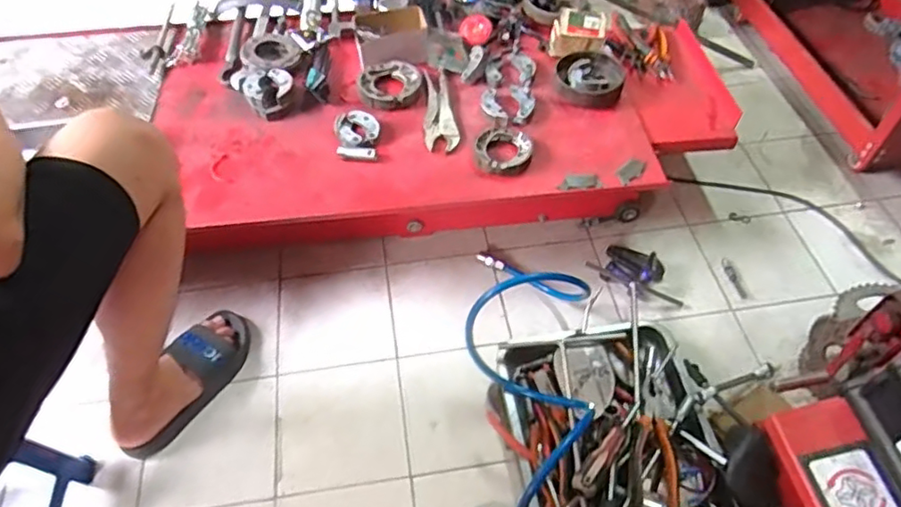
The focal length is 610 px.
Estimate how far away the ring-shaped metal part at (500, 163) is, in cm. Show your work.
Edges: (473, 150), (534, 150)
Real span ≈ 10.5 cm
Span in the image = 534 - 473 = 61 px
Distance from the camera = focal length * real span / span in the image = 610 * 10.5 / 61 = 105.0 cm
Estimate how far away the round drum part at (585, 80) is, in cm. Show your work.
Edges: (554, 80), (625, 80)
Real span ≈ 13.5 cm
Span in the image = 625 - 554 = 71 px
Distance from the camera = focal length * real span / span in the image = 610 * 13.5 / 71 = 116.0 cm
